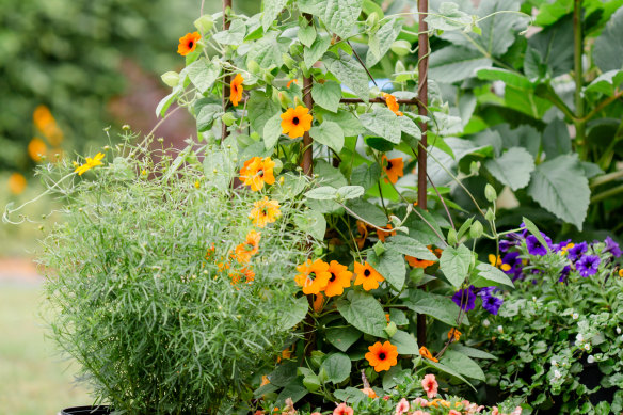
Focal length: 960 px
How far is the large green leaf at (561, 189) from where the picture was taken? No need to be exact. 141 centimeters
Does the large green leaf at (561, 189) stretch wider than 5 centimeters? (Y/N) Y
